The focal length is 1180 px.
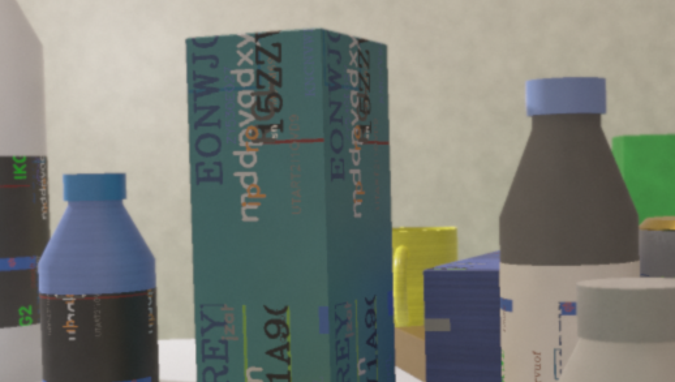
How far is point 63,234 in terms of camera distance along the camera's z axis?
0.569 m

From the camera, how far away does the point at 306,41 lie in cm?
49.2

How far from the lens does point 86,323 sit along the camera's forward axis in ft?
1.828

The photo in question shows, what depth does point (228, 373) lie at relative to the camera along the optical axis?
20.12 inches

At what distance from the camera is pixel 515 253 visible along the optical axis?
42.9 cm

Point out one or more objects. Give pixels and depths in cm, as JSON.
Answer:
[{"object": "box", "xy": [291, 234], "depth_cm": 49.7}]

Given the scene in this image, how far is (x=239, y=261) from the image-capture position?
0.508 metres

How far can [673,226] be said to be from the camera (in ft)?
1.797

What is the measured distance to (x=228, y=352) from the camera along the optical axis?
1.676 feet
